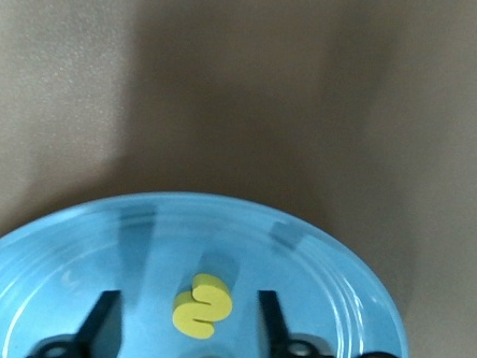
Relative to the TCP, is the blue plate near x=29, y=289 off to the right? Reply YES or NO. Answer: NO
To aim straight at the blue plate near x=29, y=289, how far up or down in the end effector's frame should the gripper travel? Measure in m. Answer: 0.013 m up
